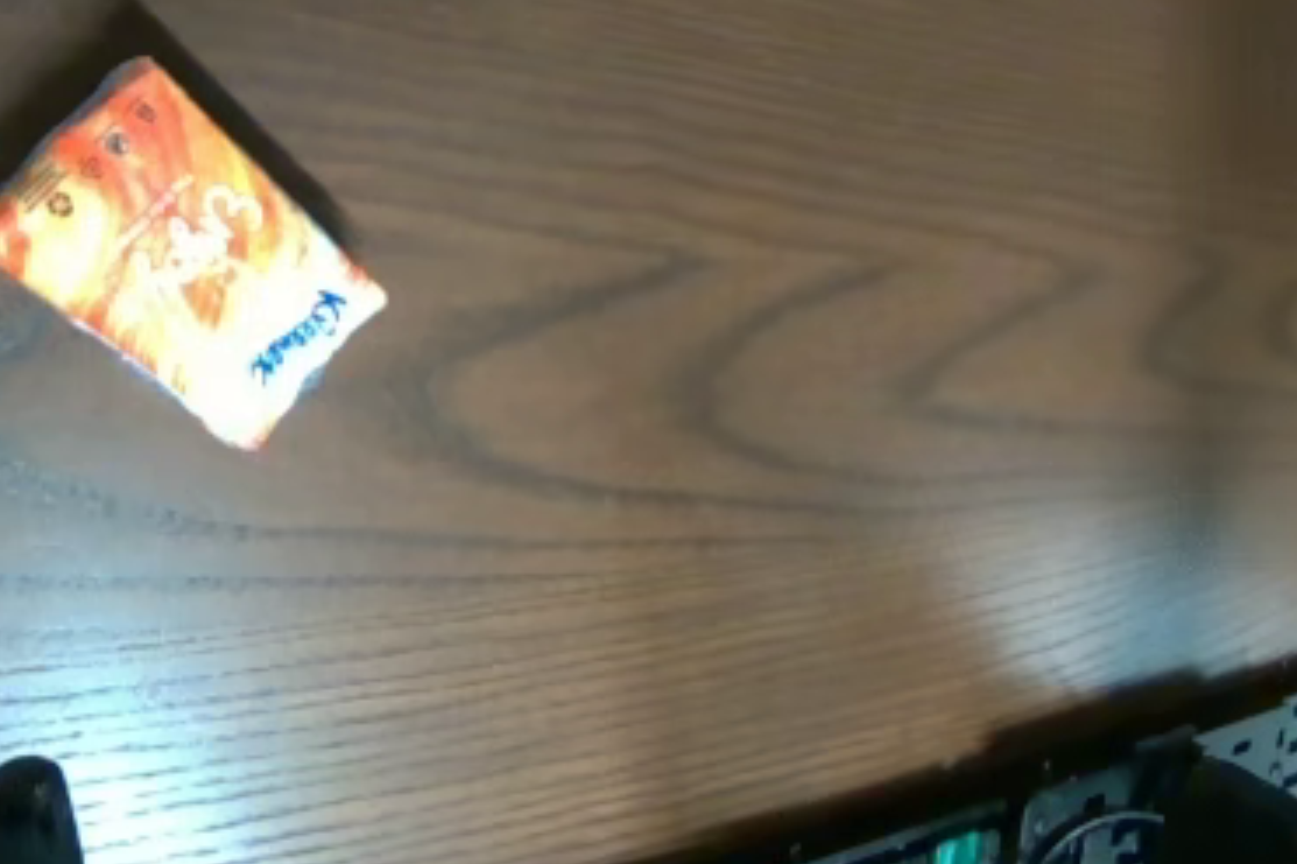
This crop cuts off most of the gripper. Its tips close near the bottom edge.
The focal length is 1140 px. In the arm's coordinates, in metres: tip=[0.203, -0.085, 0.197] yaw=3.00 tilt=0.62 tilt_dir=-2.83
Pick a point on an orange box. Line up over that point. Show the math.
Orange box: pixel (141, 225)
Spot straight below the gripper: (127, 416)
Offset right in the picture: about 0.001 m
Offset up in the picture: about 0.046 m
Picture right, in the arm's axes = (cos(yaw), sin(yaw)) = (cos(3.00), sin(3.00)) = (-0.990, 0.141)
Picture up, in the arm's axes = (-sin(yaw), cos(yaw)) = (-0.141, -0.990)
Move = offset right * picture right + offset up * picture up = 0.001 * (-0.990, 0.141) + 0.046 * (-0.141, -0.990) = (-0.007, -0.045) m
Goal = tip + move = (0.203, -0.085) + (-0.007, -0.045) = (0.196, -0.130) m
Distance to move = sqrt((-0.007)^2 + (-0.045)^2) = 0.046 m
Lined up to begin with (within 0.02 m)? 0.046 >= 0.02, so no
